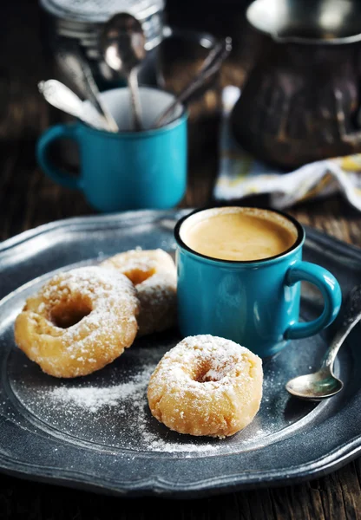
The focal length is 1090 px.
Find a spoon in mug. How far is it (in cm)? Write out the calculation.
Position in the image: (125, 54)
Endpoints: (118, 13), (140, 129)
Span in pixels = sqrt((140 - 118)**2 + (129 - 13)**2) = 118 px
Real span ~ 7.9 cm
Depth = focal length * real span / span in pixels = 1090 * 7.9 / 118 = 73.0 cm
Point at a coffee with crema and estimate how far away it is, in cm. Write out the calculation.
Position in the image: (239, 233)
Endpoints: (180, 232), (297, 235)
Span in pixels = sqrt((297 - 180)**2 + (235 - 232)**2) = 117 px
Real span ~ 6.3 cm
Depth = focal length * real span / span in pixels = 1090 * 6.3 / 117 = 58.7 cm
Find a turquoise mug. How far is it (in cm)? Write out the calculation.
Position in the image: (249, 293)
Endpoints: (178, 279), (338, 310)
Span in pixels = sqrt((338 - 178)**2 + (310 - 279)**2) = 163 px
Real span ~ 8.4 cm
Depth = focal length * real span / span in pixels = 1090 * 8.4 / 163 = 56.2 cm
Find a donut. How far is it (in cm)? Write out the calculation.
Position in the image: (78, 321)
Endpoints: (24, 352), (134, 290)
Span in pixels = sqrt((134 - 24)**2 + (352 - 290)**2) = 126 px
Real span ~ 6.6 cm
Depth = focal length * real span / span in pixels = 1090 * 6.6 / 126 = 57.1 cm
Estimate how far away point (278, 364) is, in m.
0.581
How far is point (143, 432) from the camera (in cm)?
53.4
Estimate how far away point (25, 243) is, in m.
0.661
